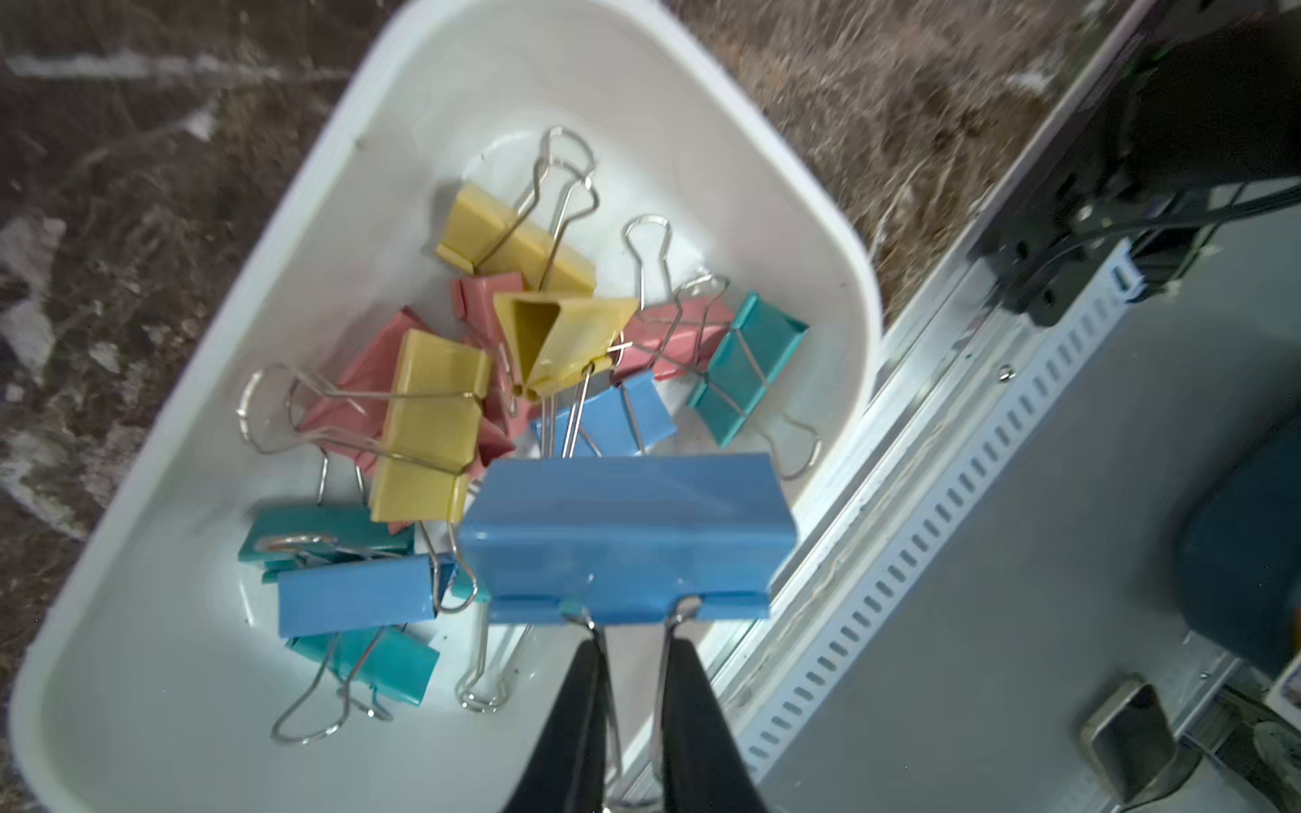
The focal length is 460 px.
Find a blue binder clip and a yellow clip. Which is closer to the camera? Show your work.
Blue binder clip: at (603, 534), depth ≈ 7.5 cm
Yellow clip: at (431, 427), depth ≈ 13.7 cm
Comparison: 7.5 < 13.7
Closer to the camera: blue binder clip
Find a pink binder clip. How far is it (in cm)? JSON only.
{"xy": [671, 340], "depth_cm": 17.1}
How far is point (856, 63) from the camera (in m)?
0.19
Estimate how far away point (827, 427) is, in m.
0.15
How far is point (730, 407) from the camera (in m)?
0.17
